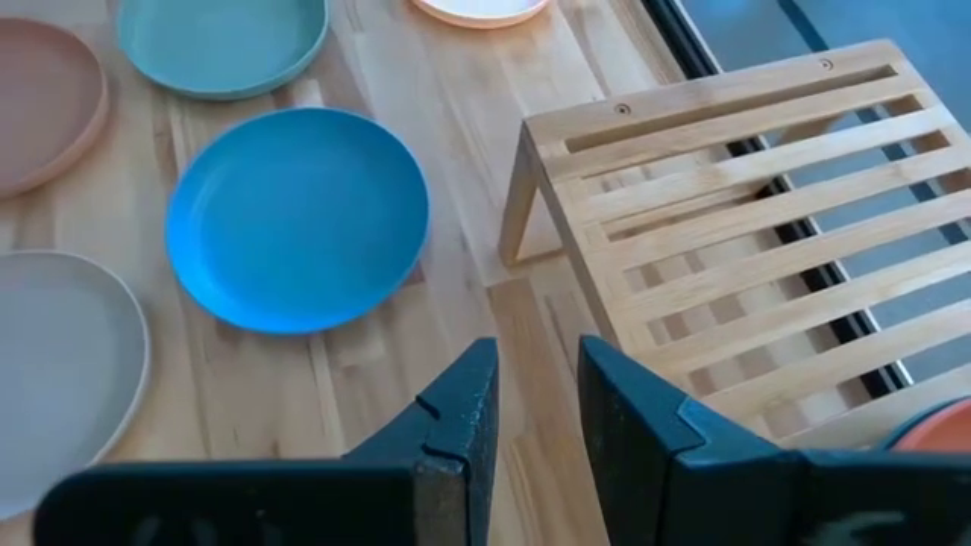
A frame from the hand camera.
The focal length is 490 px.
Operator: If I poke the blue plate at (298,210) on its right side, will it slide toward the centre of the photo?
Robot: No.
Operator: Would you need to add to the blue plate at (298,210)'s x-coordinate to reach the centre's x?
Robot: Yes.
